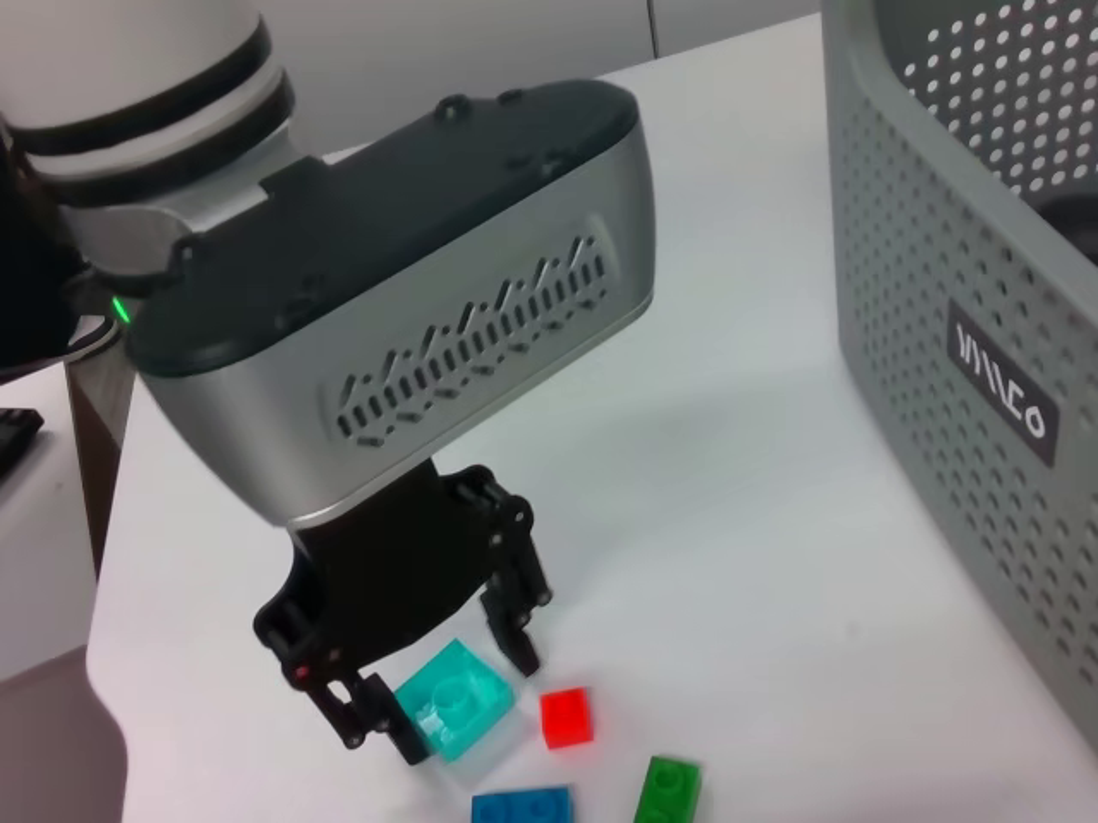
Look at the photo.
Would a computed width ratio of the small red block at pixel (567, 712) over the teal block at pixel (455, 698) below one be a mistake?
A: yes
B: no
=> B
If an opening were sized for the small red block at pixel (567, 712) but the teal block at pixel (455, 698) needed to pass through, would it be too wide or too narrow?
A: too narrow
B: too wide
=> A
